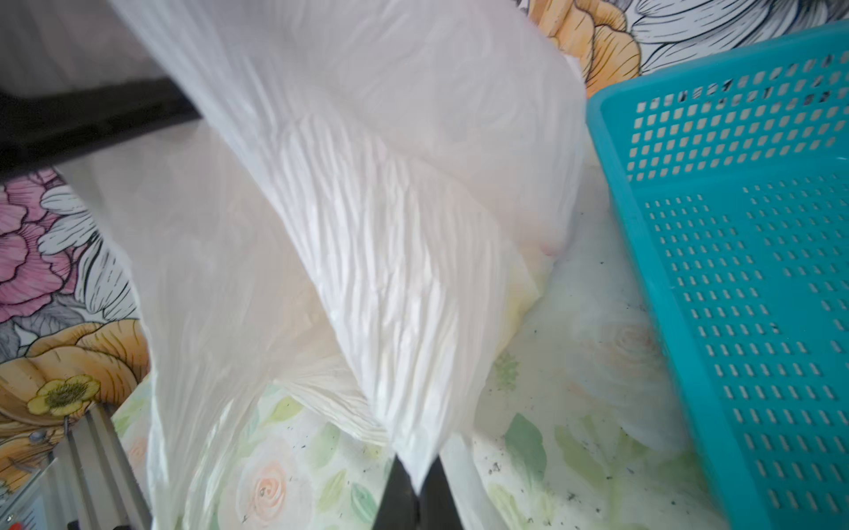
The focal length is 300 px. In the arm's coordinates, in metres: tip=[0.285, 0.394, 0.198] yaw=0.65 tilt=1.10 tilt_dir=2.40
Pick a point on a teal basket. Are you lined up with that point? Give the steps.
Teal basket: pixel (720, 137)
Where the gripper would land if lowered straight down: (412, 450)
Offset right in the picture ~ 0.260 m
Offset up in the picture ~ 0.252 m
Picture right, in the arm's axes = (cos(yaw), sin(yaw)) = (cos(0.65), sin(0.65)) = (0.796, 0.605)
Picture up, in the arm's axes = (-sin(yaw), cos(yaw)) = (-0.605, 0.796)
Move = offset right * picture right + offset up * picture up = 0.260 * (0.796, 0.605) + 0.252 * (-0.605, 0.796) = (0.055, 0.358) m
Target = tip + move = (0.285, 0.394) + (0.055, 0.358) = (0.340, 0.752) m
Distance to move = sqrt(0.055**2 + 0.358**2) = 0.362 m
Lined up (within 0.02 m)? 0.362 >= 0.02, so no
